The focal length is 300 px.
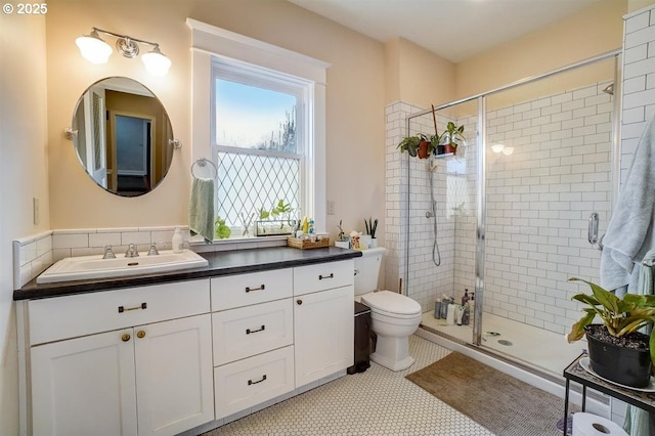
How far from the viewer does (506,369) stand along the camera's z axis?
7.20 feet

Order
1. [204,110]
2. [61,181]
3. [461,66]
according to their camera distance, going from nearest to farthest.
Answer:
[61,181] < [204,110] < [461,66]

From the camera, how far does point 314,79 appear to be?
98.6 inches

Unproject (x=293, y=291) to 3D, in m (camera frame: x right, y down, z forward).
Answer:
(-0.21, 0.45, 1.83)

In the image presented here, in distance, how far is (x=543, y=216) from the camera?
2.80 metres

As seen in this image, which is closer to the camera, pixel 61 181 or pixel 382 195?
pixel 61 181

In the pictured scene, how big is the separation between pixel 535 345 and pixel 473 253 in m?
1.00

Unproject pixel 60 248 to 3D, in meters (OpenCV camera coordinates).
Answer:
(-1.47, 0.17, 1.64)

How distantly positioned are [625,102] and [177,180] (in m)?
2.64

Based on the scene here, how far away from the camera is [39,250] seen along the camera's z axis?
1.42 m

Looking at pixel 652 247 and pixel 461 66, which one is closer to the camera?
pixel 652 247

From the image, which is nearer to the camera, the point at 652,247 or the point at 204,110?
the point at 652,247

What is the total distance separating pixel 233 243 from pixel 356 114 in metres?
1.65

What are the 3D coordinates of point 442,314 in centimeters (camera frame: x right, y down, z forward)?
(118, 99, 305)

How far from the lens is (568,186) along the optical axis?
8.62 ft

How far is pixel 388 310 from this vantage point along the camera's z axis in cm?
219

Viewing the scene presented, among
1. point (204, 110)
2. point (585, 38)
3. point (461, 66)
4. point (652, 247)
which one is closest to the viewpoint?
point (652, 247)

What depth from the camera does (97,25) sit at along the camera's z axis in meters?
1.71

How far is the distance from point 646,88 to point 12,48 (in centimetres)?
290

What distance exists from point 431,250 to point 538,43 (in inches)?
87.4

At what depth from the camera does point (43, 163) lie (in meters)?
1.54

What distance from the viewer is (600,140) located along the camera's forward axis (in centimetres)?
244

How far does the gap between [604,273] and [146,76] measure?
9.34ft
